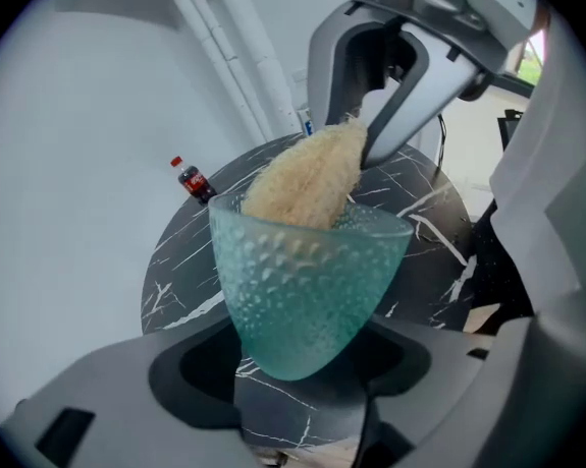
* **the spot at pixel column 255, row 106 vs the spot at pixel column 158, row 341 depth delta:** 504 millimeters
* **the spot at pixel column 200, row 227 camera range:** 367 millimeters
* **lens-to-spot at pixel column 310, row 134 distance:** 237 millimeters
* **Distance (the spot at pixel column 158, row 341, the spot at pixel column 160, row 154):** 830 millimeters
* **the spot at pixel column 160, row 154 range from camera:** 516 millimeters
* **the spot at pixel column 350, row 163 depth value:** 64 millimeters
